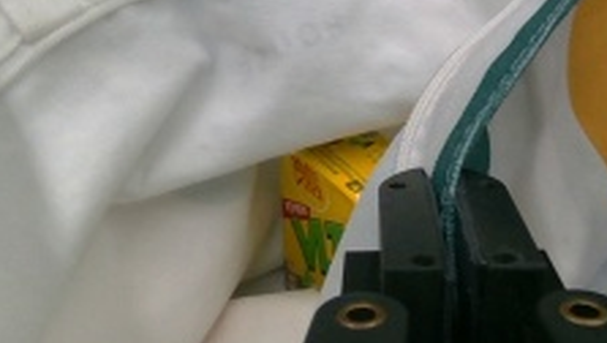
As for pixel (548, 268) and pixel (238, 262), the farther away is pixel (238, 262).
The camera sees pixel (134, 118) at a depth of 0.217 meters.
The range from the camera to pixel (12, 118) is 0.200 meters.
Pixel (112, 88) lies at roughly 0.216 meters from the camera.
